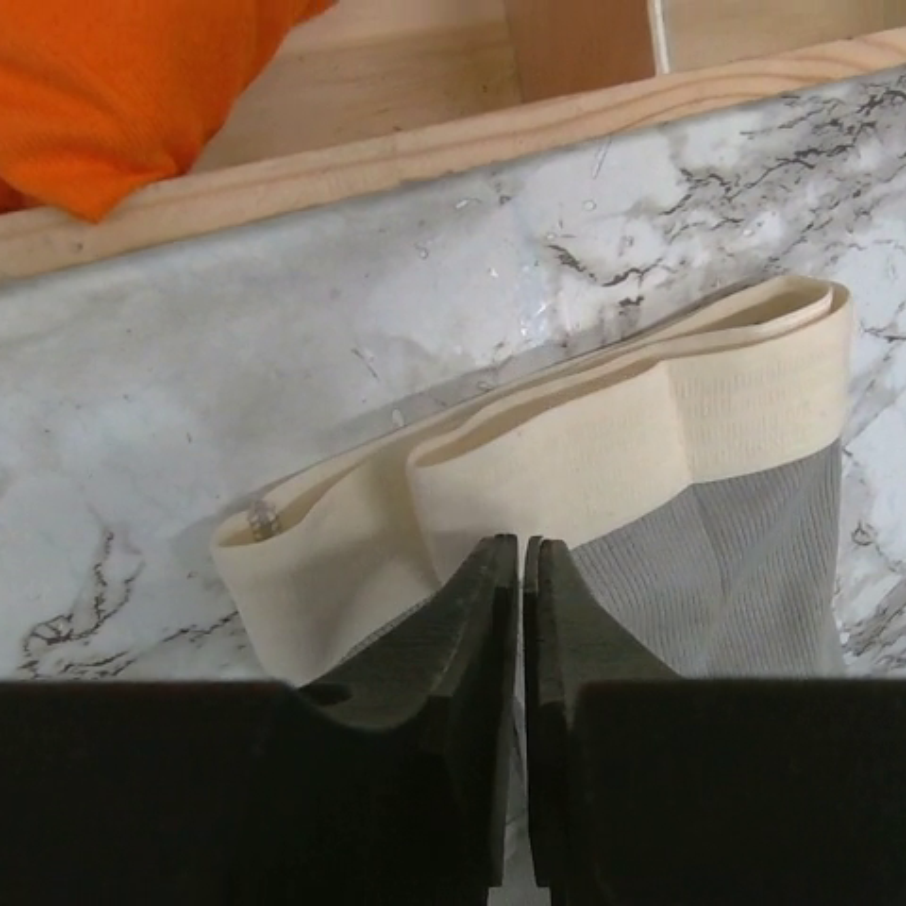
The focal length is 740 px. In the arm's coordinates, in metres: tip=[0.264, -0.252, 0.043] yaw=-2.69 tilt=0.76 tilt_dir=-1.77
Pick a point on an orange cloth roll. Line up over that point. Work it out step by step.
Orange cloth roll: at (83, 102)
Where the gripper would land: (523, 555)
Gap right in the image ≈ -0.064 m
Gap up in the image ≈ 0.074 m
Image right, in the arm's axes = (cos(yaw), sin(yaw)) = (cos(-2.69), sin(-2.69)) = (-0.900, -0.436)
Image up, in the arm's axes = (-sin(yaw), cos(yaw)) = (0.436, -0.900)
Move = gap right × image right + gap up × image up = -0.064 × (-0.900, -0.436) + 0.074 × (0.436, -0.900) = (0.090, -0.039) m
New position = tip + move = (0.264, -0.252) + (0.090, -0.039) = (0.354, -0.291) m
Length of the move = √(0.090² + (-0.039)²) = 0.098 m
Lined up before the move (within 0.02 m)? 0.098 ≥ 0.02, so no
